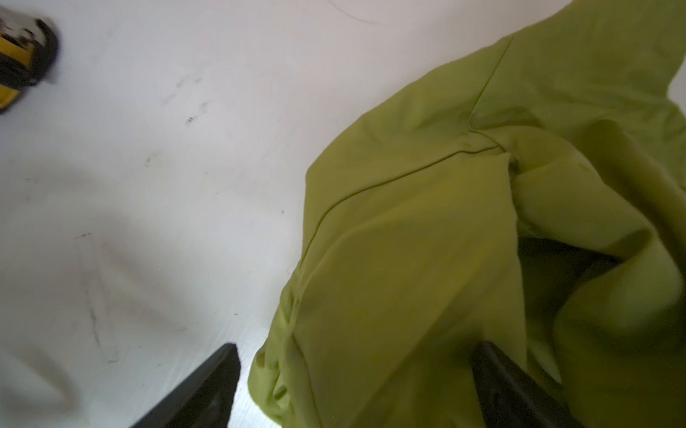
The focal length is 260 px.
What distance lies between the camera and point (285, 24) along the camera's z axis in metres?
0.212

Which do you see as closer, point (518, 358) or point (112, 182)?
point (518, 358)

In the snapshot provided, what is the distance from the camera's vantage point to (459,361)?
0.095 m

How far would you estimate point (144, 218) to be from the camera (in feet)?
0.672

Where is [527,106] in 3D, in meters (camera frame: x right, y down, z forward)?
(0.104, -0.057, 0.142)

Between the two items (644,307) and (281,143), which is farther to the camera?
(281,143)

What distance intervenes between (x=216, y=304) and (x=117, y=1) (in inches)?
9.55

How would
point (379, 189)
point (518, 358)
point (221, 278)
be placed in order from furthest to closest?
point (221, 278), point (379, 189), point (518, 358)

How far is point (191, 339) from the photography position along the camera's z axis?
196 millimetres

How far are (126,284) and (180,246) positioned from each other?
4.6 centimetres

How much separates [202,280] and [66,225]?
0.361 ft

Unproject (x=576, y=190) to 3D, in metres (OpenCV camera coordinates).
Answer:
(0.101, -0.009, 0.108)

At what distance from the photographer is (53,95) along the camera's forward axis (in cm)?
21.7

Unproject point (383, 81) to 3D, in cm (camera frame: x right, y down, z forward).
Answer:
(3.2, -9.8, 20.3)

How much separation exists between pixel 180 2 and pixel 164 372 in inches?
10.56

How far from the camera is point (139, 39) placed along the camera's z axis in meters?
0.218

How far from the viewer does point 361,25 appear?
0.682 ft

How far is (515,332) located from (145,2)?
32.7cm

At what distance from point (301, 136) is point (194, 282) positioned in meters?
0.129

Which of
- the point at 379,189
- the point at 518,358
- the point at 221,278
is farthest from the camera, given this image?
the point at 221,278

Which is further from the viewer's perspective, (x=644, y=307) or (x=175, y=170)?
(x=175, y=170)

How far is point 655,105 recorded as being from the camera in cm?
13.2

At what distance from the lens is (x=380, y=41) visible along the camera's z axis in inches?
8.10
